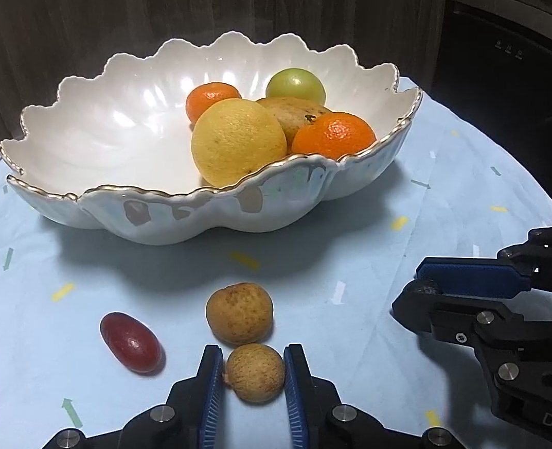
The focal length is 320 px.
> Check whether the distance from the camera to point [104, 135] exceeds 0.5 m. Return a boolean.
False
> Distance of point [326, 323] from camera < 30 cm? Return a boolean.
True
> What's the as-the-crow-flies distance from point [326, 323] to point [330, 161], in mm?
Around 70 mm
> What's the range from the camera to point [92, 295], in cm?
Around 13.8 cm
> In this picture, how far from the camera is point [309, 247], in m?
Around 0.166 m
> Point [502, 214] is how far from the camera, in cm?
Around 19.3 cm
